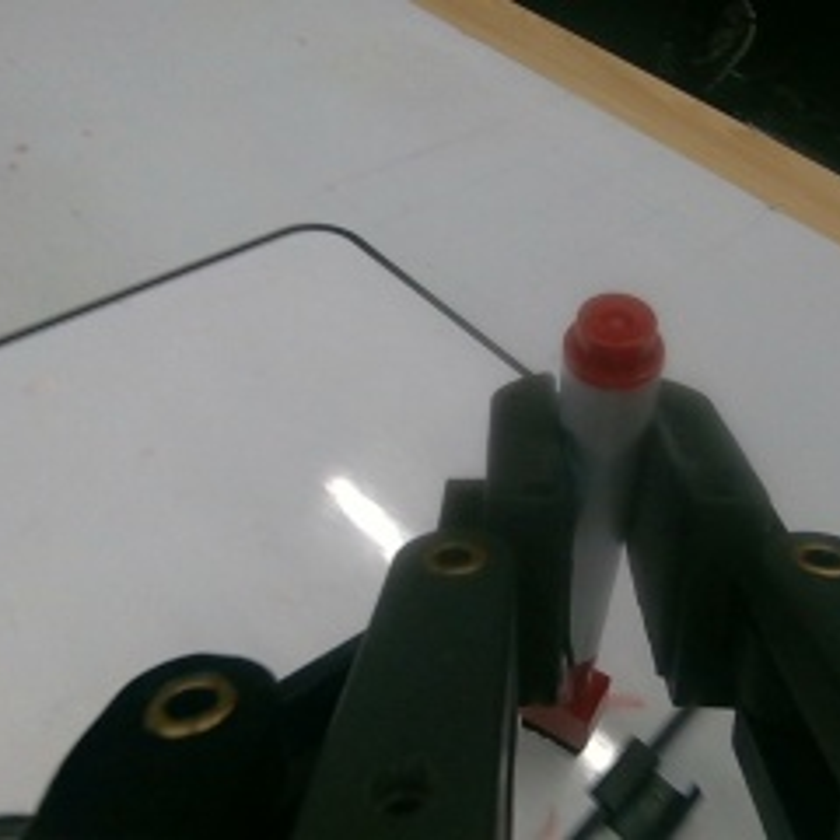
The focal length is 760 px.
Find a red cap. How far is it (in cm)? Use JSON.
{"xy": [610, 341], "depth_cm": 8.5}
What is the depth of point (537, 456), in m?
0.085
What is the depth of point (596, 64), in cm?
45.3
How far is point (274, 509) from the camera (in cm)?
19.6
